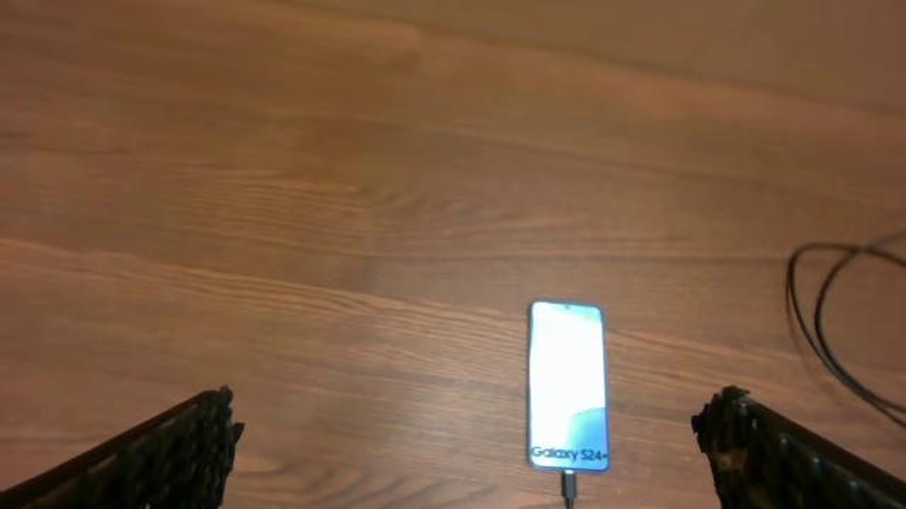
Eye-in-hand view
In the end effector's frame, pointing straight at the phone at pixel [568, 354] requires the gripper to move down.
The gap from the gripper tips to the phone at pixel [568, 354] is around 387 millimeters.
